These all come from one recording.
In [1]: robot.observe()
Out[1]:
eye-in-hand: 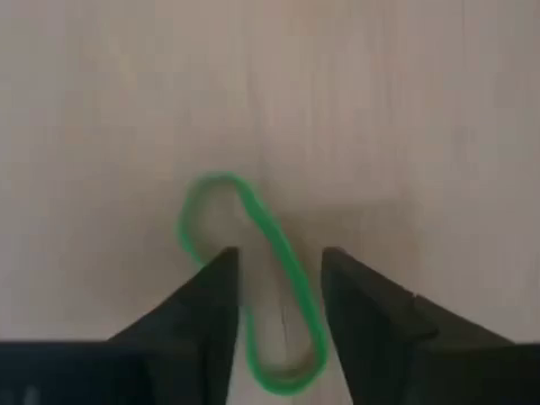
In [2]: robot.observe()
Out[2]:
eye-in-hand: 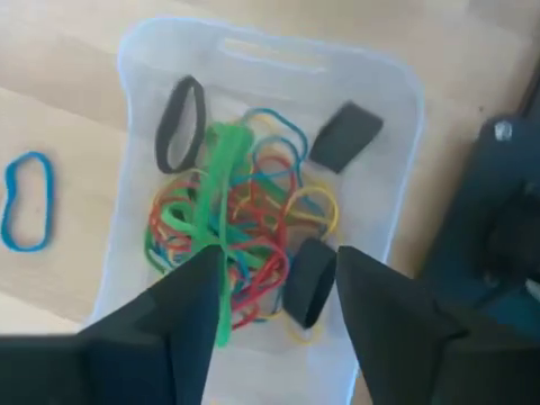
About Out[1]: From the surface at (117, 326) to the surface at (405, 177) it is 10.0 cm.
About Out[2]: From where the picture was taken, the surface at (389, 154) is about 23.4 cm away.
